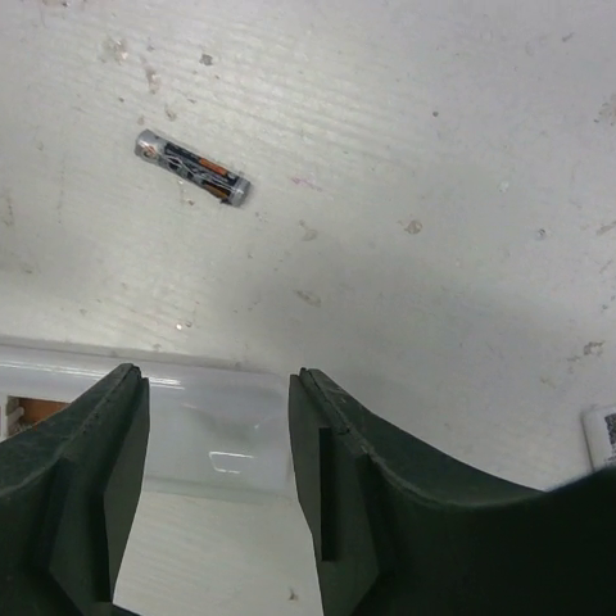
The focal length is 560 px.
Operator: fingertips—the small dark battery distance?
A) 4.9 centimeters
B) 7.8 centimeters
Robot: B
